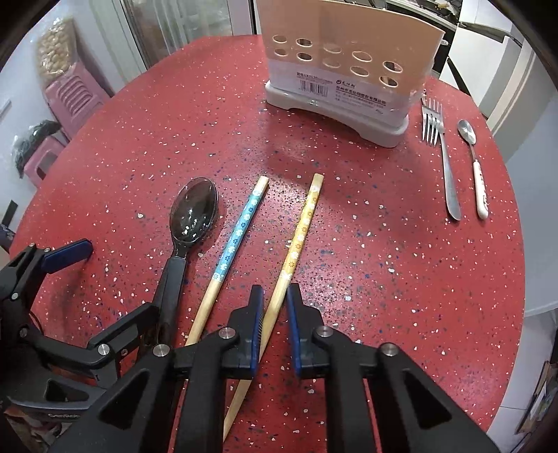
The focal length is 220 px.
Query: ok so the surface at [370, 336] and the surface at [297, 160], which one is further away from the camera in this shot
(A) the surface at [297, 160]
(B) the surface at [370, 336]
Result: A
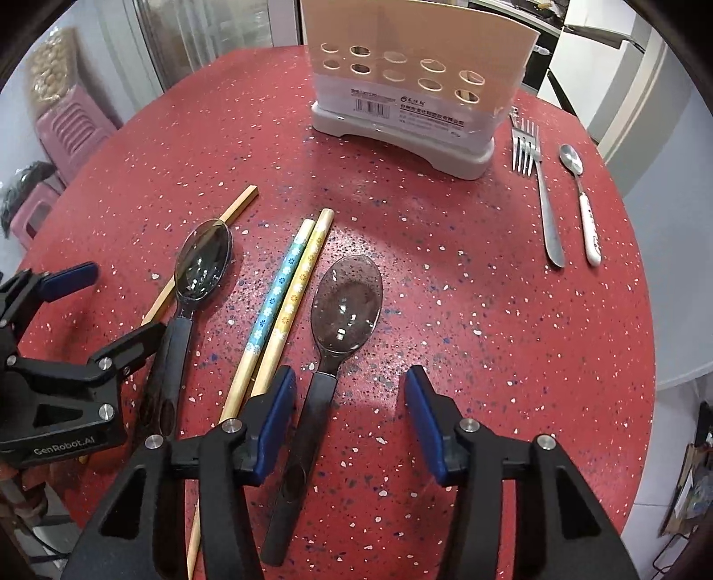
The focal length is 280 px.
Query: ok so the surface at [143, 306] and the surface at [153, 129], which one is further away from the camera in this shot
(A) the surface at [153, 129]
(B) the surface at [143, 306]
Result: A
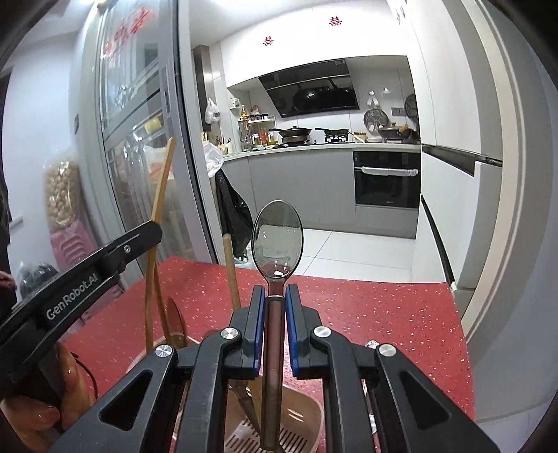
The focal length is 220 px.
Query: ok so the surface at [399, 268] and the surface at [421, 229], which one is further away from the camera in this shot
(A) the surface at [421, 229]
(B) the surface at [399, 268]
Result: B
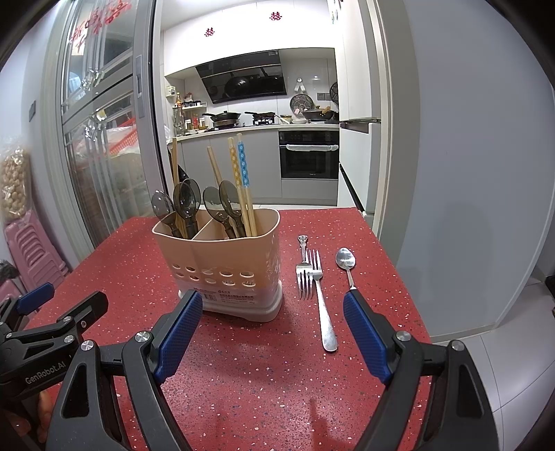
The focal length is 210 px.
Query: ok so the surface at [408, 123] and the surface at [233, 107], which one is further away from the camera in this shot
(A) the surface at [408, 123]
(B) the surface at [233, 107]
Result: B
